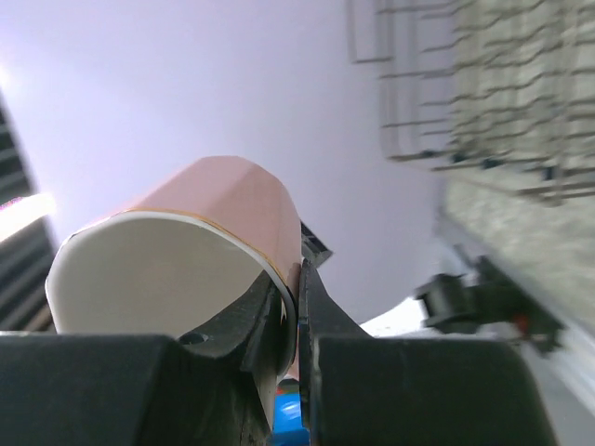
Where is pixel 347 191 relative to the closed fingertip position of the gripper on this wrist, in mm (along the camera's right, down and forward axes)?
(100, -83, 656)

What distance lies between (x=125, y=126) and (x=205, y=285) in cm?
65.2

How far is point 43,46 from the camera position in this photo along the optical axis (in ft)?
2.124

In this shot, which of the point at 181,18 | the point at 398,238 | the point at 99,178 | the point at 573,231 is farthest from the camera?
the point at 398,238

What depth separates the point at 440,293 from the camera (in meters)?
0.564

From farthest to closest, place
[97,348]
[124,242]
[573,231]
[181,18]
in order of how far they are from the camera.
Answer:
1. [181,18]
2. [573,231]
3. [124,242]
4. [97,348]

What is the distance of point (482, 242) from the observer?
66.9cm

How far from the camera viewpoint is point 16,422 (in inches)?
1.15

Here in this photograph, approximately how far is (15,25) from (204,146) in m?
0.371

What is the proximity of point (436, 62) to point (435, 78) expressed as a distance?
0.029 metres

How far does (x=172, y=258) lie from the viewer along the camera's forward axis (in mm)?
169

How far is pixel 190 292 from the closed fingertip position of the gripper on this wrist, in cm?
5.8

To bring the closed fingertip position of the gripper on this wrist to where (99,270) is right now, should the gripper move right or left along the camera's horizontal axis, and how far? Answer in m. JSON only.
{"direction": "left", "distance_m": 0.073}

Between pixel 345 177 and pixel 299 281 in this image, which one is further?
pixel 345 177

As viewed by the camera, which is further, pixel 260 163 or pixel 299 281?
pixel 260 163

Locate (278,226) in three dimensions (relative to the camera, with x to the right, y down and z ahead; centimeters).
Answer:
(-1.0, 0.2, 14.3)

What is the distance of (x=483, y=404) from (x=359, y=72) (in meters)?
0.751

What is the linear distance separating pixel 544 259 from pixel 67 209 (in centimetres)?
89.0

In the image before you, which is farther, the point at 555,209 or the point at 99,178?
the point at 99,178

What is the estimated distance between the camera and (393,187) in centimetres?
81.1

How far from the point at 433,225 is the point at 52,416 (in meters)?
0.888

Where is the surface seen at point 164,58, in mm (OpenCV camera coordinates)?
(-260, -302, 671)

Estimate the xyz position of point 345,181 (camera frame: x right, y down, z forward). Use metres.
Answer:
(0.089, -0.086, 0.796)

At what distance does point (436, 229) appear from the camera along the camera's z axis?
0.858 metres

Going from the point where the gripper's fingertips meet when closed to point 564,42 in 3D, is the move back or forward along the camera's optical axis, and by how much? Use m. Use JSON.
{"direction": "forward", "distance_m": 0.288}

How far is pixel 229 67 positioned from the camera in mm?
687

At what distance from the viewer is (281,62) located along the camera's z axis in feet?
2.269
